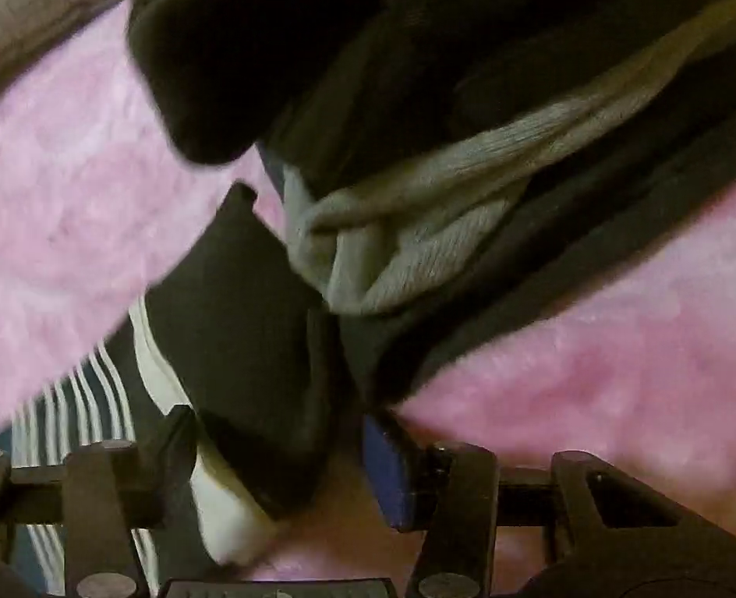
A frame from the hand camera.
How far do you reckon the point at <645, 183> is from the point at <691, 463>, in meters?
0.079 meters

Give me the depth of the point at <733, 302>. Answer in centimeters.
14.0 centimeters

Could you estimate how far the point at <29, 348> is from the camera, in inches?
10.2 inches

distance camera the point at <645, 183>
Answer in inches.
6.2 inches

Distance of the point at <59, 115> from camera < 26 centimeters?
nope

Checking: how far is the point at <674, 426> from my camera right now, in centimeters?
13.6 centimeters

